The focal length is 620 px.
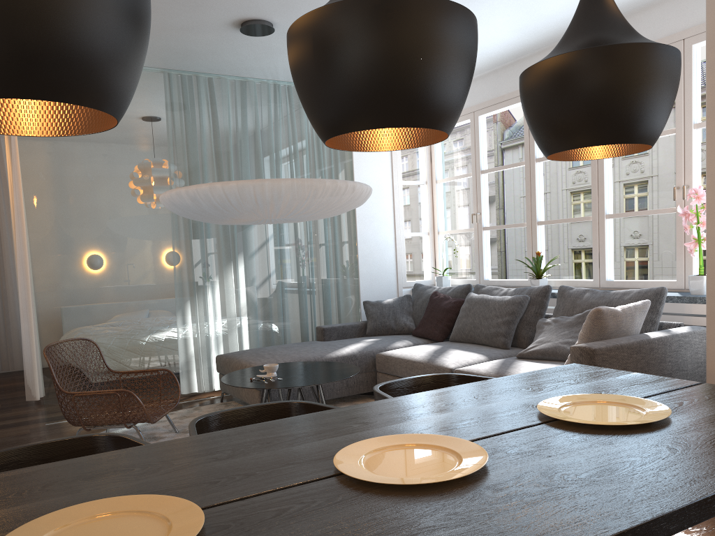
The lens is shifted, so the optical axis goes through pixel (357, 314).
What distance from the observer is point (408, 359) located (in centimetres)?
450

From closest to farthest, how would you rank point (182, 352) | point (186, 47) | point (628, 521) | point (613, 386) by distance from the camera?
point (628, 521), point (613, 386), point (186, 47), point (182, 352)

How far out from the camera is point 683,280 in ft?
13.8

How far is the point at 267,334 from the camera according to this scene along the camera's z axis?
222 inches

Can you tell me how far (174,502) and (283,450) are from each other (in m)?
0.39

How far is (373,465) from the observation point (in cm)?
142

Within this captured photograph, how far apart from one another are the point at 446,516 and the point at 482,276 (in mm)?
4981

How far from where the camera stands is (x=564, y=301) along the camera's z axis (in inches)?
169

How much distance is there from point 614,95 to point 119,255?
4.29 metres

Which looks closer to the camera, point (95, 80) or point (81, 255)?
point (95, 80)

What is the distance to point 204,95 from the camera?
5.25 metres

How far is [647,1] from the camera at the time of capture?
165 inches

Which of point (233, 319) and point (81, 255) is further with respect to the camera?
point (233, 319)

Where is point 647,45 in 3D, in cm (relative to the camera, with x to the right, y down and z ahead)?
(70, -65, 149)

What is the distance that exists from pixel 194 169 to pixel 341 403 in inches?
91.8

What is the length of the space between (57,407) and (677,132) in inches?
194

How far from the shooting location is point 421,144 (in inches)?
57.8

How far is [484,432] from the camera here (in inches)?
64.6

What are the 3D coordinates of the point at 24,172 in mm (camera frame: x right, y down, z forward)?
(-2485, -1057, 4602)

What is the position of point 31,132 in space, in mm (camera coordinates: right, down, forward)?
(-601, -336, 1138)

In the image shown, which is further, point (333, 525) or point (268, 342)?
point (268, 342)

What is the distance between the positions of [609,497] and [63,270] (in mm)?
4579

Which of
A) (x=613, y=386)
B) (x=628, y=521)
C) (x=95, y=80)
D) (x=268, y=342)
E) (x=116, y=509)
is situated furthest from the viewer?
(x=268, y=342)
